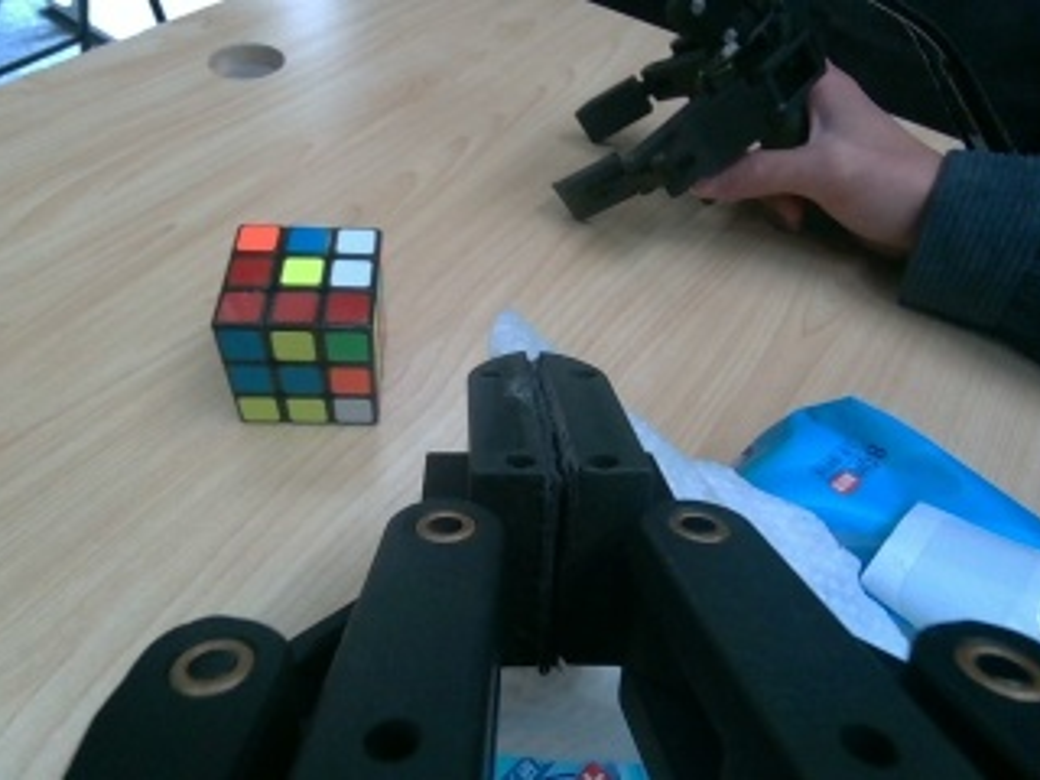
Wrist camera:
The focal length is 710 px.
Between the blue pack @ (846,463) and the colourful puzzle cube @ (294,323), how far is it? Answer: 0.183 m
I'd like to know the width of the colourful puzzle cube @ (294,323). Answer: 0.057 m
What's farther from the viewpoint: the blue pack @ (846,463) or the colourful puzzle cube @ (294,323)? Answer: the colourful puzzle cube
